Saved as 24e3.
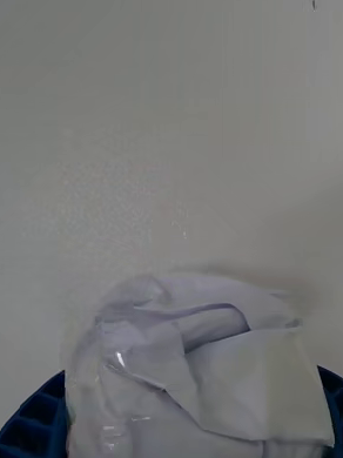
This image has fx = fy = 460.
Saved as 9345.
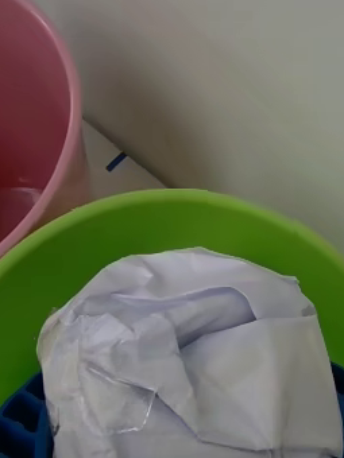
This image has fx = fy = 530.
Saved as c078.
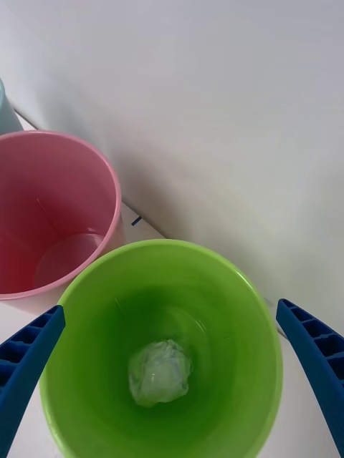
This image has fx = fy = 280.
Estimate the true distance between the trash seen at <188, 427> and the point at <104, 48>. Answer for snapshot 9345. Close to 316 millimeters.
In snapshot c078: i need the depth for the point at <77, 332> Close to 236 millimeters.
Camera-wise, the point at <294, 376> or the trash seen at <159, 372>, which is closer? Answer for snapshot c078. The trash seen at <159, 372> is closer to the camera.
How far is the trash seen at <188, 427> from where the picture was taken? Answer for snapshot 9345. Around 93 millimeters.
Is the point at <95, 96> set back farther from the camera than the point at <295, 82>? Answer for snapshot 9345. yes
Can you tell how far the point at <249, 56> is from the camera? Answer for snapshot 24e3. The point at <249, 56> sits about 152 millimeters away.
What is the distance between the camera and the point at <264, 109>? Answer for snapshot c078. I'd estimate 208 millimeters.
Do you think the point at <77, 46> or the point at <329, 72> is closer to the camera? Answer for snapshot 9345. The point at <329, 72> is closer to the camera.
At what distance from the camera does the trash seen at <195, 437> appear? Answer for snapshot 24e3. That's 88 millimeters.
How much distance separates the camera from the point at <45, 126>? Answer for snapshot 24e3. I'd say 155 millimeters.
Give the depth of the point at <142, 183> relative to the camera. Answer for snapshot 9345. Roughly 446 millimeters from the viewpoint.
